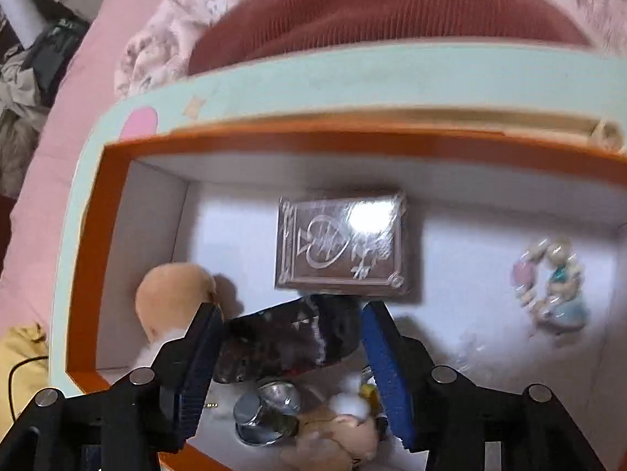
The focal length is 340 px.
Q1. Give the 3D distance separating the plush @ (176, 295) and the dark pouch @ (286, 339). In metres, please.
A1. 0.073 m

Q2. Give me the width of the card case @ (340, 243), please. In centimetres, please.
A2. 4.1 cm

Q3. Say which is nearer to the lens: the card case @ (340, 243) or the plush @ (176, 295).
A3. the card case

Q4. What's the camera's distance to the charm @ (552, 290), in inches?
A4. 4.4 in

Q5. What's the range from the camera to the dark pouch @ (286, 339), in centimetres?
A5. 12.6 cm

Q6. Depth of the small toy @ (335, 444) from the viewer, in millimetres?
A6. 104 mm

